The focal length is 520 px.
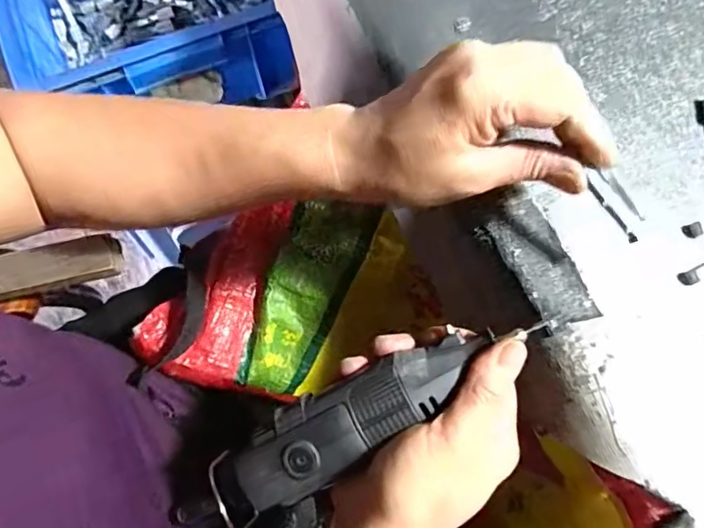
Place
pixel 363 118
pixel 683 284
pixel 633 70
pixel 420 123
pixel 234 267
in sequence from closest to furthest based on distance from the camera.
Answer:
pixel 420 123 < pixel 363 118 < pixel 683 284 < pixel 633 70 < pixel 234 267

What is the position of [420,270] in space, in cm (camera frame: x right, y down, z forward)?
(5.8, 0.6, 43.8)

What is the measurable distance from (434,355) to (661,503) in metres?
0.136

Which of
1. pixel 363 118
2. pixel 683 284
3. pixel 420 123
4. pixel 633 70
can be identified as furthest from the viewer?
pixel 633 70

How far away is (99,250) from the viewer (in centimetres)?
36.6

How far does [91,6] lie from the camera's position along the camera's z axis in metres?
0.660

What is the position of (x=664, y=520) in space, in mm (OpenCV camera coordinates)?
(156, 128, 255)

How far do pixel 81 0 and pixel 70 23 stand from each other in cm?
3.1

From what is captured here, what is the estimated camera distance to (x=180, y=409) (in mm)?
408

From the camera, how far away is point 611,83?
0.339 meters

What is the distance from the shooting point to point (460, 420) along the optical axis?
24.3 cm

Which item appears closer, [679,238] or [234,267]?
[679,238]

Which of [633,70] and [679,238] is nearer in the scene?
[679,238]

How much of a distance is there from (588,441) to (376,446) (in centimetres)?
11.4

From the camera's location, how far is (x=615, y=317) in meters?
0.285

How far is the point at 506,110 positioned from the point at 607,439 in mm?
177

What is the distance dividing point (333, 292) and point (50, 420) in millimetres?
248

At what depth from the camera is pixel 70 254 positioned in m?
0.361

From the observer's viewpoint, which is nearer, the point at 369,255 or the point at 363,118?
the point at 363,118

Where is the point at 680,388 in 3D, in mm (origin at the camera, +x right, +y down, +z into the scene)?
(176, 67, 273)

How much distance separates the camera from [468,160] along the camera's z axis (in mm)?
246

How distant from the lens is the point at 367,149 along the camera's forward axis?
259 mm

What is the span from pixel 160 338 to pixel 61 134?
0.591ft
